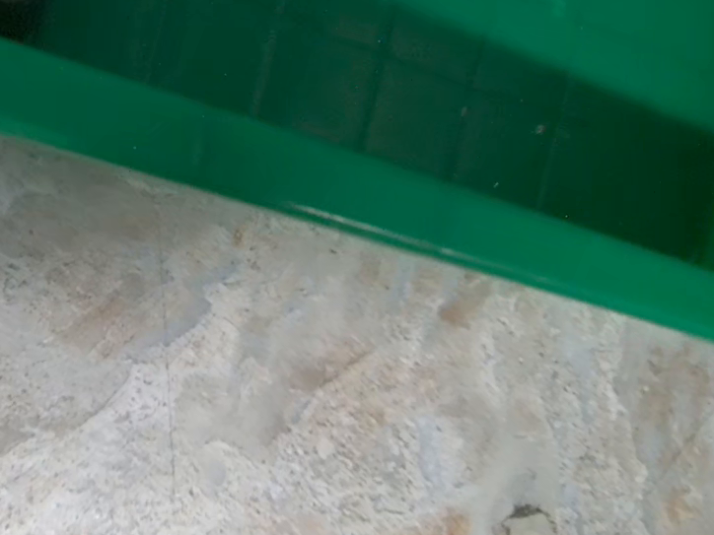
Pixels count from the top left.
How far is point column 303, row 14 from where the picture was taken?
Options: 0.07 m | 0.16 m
0.16 m
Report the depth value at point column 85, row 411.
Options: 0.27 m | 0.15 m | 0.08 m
0.15 m
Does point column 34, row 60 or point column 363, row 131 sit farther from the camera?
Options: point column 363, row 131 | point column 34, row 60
point column 363, row 131
